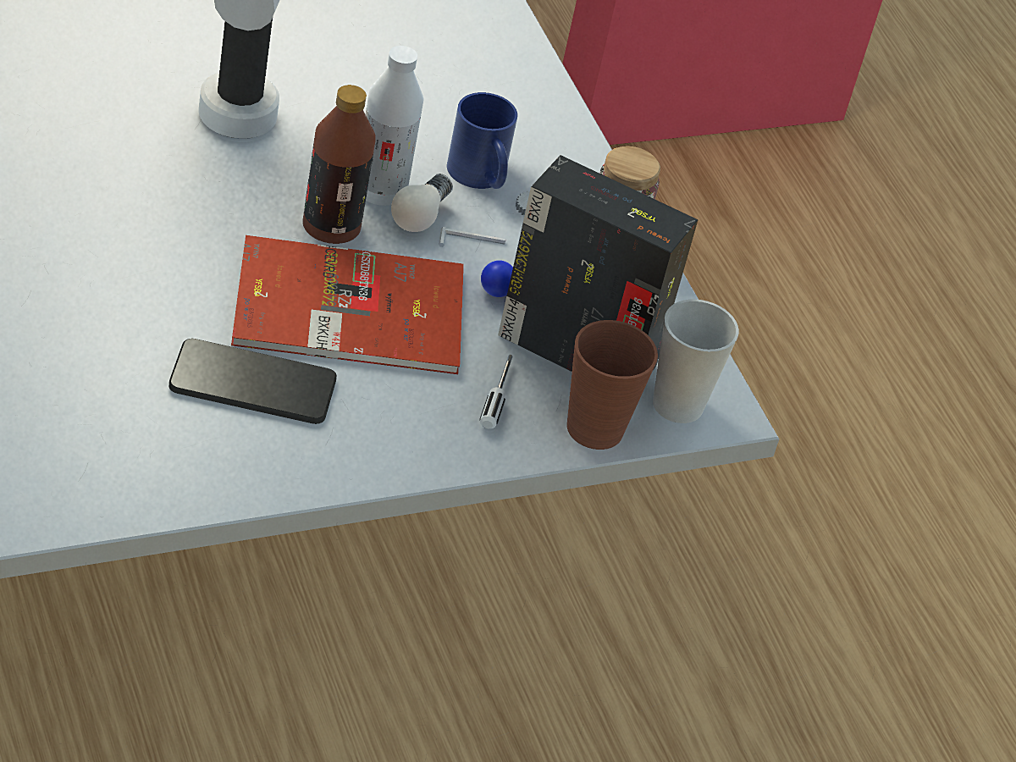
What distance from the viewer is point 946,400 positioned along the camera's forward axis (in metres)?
3.766

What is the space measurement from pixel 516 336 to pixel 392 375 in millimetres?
143

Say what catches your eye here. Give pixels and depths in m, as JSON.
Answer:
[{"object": "bottle", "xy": [394, 125], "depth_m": 2.659}, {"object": "cup", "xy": [607, 381], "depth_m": 2.441}]

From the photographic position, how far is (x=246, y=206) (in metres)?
2.698

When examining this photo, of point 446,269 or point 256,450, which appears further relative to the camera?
point 446,269

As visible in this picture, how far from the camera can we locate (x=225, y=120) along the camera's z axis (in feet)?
9.042

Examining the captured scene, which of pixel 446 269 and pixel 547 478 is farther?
pixel 446 269

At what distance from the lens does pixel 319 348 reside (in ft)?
8.343

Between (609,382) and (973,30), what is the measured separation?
2253 mm

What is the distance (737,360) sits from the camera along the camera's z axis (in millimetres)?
3754

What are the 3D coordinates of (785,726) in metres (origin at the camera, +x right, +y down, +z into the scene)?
(0.359, 0.447, 3.263)

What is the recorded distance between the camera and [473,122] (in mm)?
2797

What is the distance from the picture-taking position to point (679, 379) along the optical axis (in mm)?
2521

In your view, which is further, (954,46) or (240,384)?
(954,46)

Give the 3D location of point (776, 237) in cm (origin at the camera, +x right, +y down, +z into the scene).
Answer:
(42.4, -22.6, 397.5)

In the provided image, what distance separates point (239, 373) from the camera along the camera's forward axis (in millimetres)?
2503

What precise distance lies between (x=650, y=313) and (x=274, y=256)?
0.411 metres

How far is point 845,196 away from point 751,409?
154.3 centimetres
